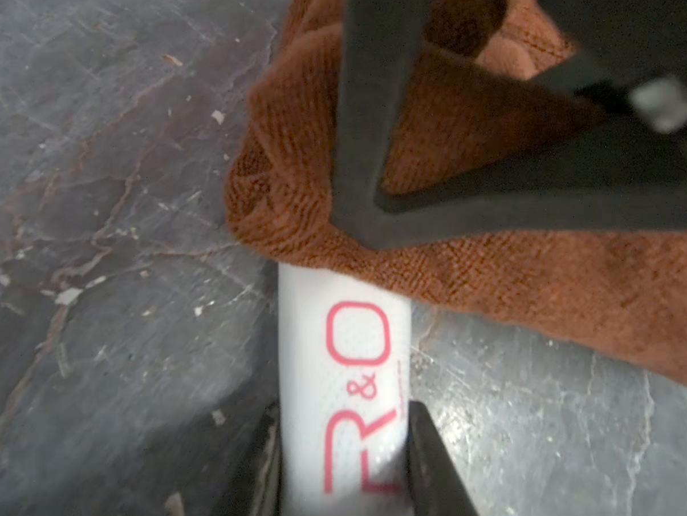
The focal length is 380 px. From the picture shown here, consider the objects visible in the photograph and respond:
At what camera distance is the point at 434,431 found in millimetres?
87

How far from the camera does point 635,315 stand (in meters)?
0.09

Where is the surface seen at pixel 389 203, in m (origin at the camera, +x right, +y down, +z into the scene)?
(0.009, -0.011, 0.076)

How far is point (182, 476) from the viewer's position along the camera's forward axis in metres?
0.10

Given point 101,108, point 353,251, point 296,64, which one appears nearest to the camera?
point 296,64

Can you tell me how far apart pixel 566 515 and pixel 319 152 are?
0.398 ft

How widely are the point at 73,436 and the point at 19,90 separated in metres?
0.09

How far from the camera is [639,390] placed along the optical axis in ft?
0.45

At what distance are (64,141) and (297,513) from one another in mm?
109

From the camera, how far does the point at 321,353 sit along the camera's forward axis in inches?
3.44

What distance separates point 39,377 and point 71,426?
13 millimetres

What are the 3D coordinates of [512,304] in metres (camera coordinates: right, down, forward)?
(0.038, 0.009, 0.088)

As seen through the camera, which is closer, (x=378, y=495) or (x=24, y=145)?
(x=378, y=495)

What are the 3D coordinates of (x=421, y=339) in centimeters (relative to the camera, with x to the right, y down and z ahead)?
(2.4, 2.3, 12.0)

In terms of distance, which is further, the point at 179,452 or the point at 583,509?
the point at 583,509

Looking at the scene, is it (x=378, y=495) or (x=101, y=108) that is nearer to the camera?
(x=378, y=495)

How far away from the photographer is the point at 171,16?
0.417ft

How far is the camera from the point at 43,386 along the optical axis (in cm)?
9.1

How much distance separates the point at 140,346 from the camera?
9.9 cm

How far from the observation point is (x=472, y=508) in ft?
0.23

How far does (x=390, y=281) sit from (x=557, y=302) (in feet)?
0.12

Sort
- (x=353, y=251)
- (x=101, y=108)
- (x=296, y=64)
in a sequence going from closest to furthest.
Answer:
(x=296, y=64) → (x=353, y=251) → (x=101, y=108)

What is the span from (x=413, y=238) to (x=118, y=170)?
87mm
